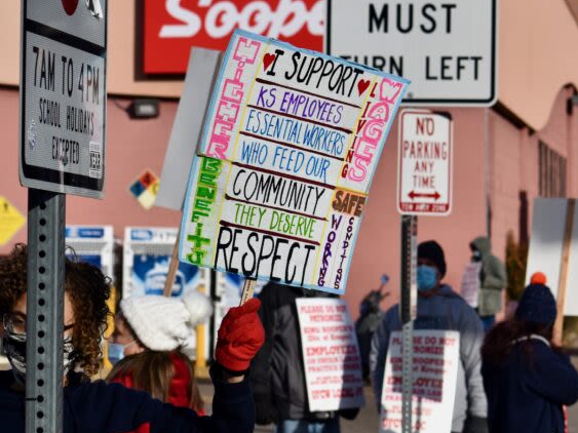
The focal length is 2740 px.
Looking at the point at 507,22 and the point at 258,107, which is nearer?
the point at 258,107

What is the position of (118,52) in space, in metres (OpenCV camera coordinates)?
(-2.36, -2.27, 38.18)

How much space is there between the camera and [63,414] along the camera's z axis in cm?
577

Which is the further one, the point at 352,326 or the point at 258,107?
the point at 352,326

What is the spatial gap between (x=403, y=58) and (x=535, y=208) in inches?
233

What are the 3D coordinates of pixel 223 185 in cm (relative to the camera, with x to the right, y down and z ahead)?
(-22, -10, 914)

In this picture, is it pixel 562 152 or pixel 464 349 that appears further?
pixel 562 152

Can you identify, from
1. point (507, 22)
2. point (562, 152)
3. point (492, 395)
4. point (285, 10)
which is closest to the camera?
point (492, 395)

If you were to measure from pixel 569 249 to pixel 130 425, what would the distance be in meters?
9.76

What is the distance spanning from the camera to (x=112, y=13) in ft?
124

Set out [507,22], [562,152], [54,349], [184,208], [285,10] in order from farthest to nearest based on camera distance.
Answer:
[562,152]
[507,22]
[285,10]
[184,208]
[54,349]

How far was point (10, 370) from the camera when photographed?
20.2 ft

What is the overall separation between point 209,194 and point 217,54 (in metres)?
6.57

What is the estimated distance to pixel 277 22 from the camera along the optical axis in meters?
37.2

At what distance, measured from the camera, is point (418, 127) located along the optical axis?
40.8 feet

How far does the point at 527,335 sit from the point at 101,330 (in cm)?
719

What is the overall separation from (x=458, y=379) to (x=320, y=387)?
852 mm

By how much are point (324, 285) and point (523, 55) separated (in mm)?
39129

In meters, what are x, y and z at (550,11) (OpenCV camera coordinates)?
(5.43, -4.25, 56.91)

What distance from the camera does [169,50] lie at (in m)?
37.7

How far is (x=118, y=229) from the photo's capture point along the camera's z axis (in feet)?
126

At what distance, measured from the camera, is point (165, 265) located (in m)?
37.4

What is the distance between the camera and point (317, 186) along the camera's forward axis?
916 centimetres
